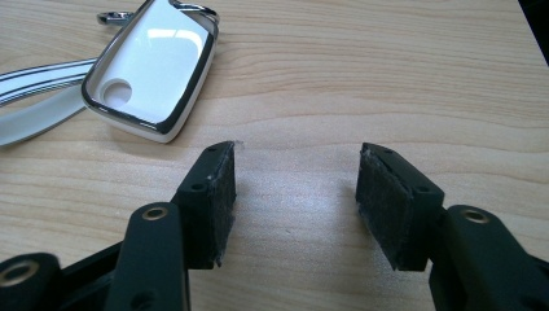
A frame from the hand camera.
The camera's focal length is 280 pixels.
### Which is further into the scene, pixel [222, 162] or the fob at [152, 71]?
The fob at [152, 71] lies farther out.

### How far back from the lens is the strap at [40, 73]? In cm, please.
Around 11.9 cm.

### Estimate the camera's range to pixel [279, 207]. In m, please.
0.109 m or so.

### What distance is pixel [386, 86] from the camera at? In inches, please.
Around 5.5 in.

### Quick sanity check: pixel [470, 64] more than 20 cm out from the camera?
nope

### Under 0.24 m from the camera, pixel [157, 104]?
yep

